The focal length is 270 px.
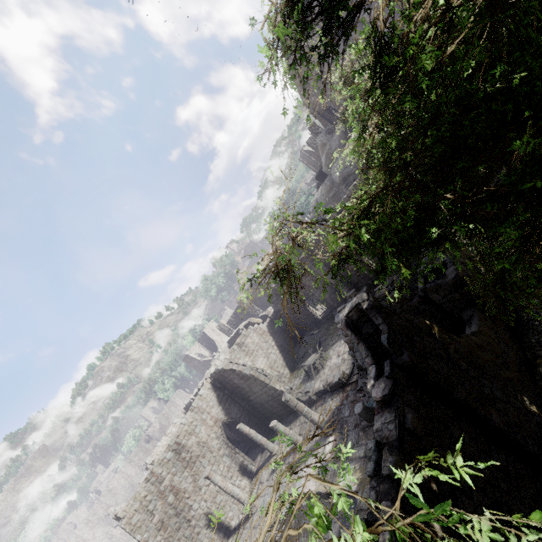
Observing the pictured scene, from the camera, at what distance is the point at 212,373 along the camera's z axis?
23094 millimetres

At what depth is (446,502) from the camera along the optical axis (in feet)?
2.96

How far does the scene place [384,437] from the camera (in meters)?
5.39

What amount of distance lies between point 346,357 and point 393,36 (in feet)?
63.4

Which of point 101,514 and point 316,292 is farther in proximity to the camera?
point 101,514

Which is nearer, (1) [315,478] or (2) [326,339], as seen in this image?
(1) [315,478]

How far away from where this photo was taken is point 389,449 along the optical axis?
4789mm

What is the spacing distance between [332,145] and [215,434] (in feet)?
99.5

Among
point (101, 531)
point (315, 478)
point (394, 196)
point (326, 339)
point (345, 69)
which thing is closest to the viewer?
point (315, 478)

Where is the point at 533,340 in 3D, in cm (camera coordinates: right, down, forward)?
(944, 252, 976)

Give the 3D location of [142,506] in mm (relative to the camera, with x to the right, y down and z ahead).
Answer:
(-7952, 14619, 16797)

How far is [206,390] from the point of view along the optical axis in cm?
2316

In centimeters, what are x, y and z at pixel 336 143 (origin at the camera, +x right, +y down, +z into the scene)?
(710, -1379, 2933)

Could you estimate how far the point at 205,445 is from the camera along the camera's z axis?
20.7 m

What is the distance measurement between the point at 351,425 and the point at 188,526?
13.1 m

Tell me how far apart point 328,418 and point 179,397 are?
193ft

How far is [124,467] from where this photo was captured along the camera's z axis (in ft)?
178

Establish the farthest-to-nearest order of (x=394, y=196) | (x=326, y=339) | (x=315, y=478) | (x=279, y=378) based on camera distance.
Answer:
(x=279, y=378) → (x=326, y=339) → (x=394, y=196) → (x=315, y=478)

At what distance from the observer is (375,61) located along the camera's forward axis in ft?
8.88

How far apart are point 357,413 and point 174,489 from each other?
566 inches

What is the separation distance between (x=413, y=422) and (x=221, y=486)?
16.9 m

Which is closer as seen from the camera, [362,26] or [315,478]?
[315,478]

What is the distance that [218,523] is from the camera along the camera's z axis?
18281 millimetres
